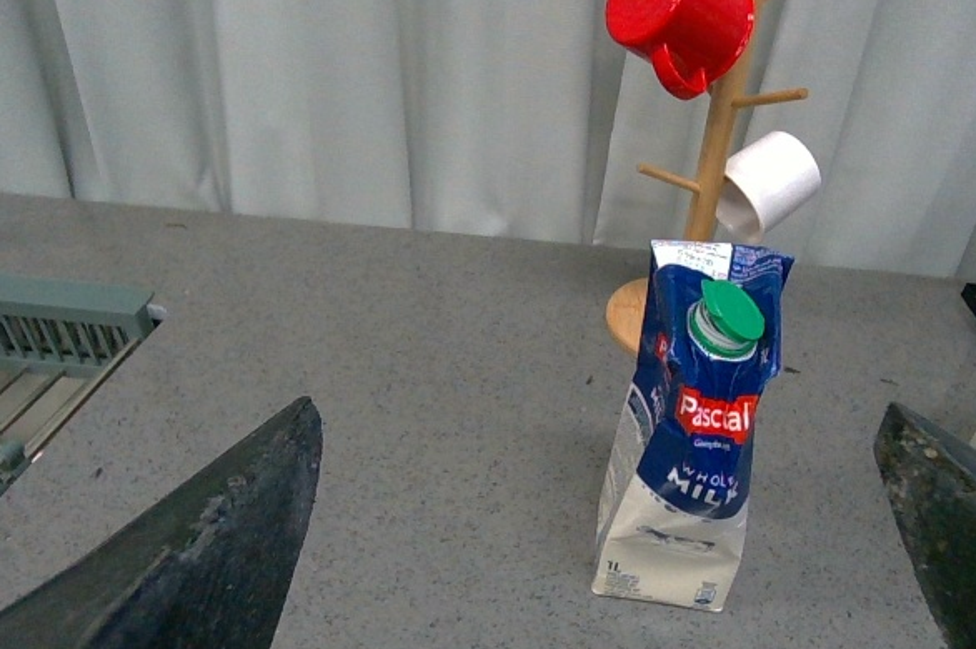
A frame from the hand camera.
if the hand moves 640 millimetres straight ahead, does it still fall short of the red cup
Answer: no
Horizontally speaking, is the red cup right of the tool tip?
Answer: yes
